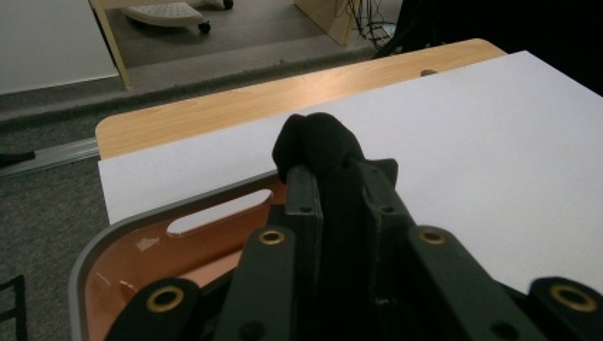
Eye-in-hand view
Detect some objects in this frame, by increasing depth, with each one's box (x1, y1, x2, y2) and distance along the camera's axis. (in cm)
- orange plastic tray: [68, 172, 284, 341], 21.6 cm
- white paper sheet: [100, 53, 603, 293], 42.8 cm

